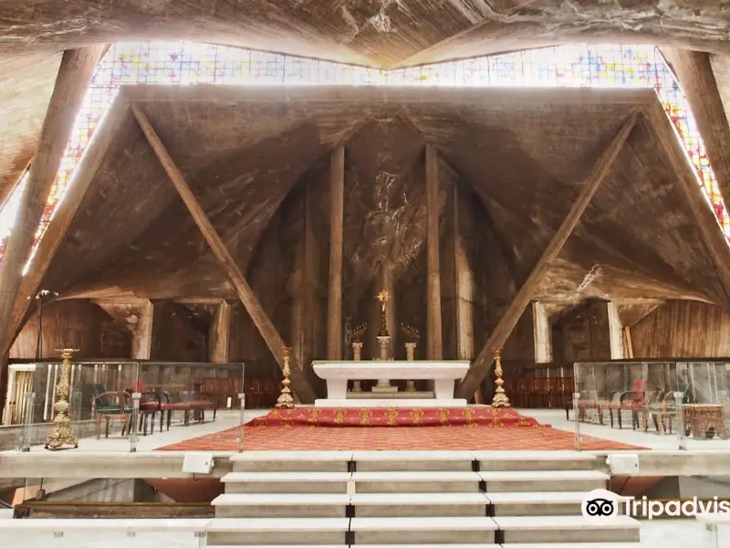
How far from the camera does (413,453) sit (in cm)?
489

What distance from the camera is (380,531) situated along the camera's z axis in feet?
12.9

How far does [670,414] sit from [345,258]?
8963 mm

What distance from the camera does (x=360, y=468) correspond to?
15.6 ft

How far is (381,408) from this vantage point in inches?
330

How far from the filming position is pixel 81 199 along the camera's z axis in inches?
388

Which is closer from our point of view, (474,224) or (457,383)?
(457,383)

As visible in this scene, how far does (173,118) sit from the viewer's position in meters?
10.5

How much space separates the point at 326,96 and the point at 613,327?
8.54m

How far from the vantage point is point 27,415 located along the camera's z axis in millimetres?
5420

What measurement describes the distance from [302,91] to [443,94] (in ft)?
8.46

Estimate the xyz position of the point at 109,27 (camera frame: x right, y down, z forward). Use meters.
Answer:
(-3.23, -3.12, 7.41)

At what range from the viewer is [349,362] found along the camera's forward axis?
930 centimetres

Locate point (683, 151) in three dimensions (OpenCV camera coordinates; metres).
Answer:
(5.32, -2.05, 9.60)

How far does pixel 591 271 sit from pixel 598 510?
389 inches

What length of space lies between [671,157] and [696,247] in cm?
187

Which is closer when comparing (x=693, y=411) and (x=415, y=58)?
(x=693, y=411)

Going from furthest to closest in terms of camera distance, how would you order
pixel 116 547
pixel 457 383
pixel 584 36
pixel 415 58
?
pixel 457 383 > pixel 415 58 > pixel 584 36 > pixel 116 547

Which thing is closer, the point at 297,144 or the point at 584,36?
the point at 584,36

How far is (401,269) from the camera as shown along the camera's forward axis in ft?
46.2

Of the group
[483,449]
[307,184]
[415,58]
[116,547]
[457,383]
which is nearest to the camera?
[116,547]

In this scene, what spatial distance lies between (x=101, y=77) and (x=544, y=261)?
32.5ft

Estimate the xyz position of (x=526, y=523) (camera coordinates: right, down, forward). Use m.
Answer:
(1.13, 1.73, 4.01)
